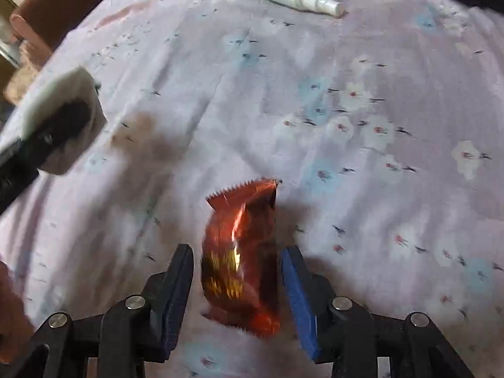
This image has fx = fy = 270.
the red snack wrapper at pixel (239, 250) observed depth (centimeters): 10
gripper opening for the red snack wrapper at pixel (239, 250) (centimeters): 3
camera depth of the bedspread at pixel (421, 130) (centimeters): 14
